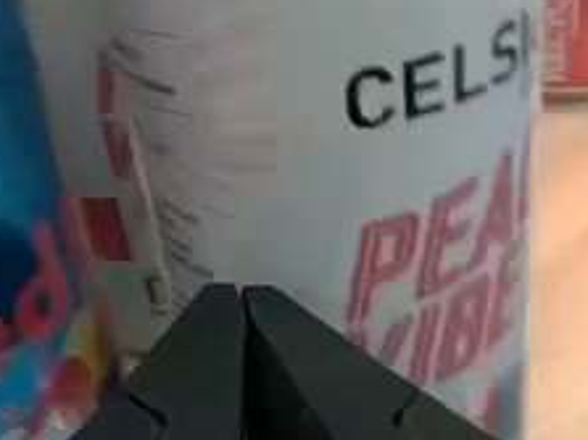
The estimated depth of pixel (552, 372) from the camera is 0.192 meters.
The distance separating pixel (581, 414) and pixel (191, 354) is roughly 0.123 meters.
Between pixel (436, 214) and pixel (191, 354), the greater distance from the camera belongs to pixel (436, 214).
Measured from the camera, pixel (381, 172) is 0.104 meters away.
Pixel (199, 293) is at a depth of 0.102 meters.
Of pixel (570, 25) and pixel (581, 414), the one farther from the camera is pixel (570, 25).
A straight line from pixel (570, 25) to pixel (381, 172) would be 0.199 meters long.
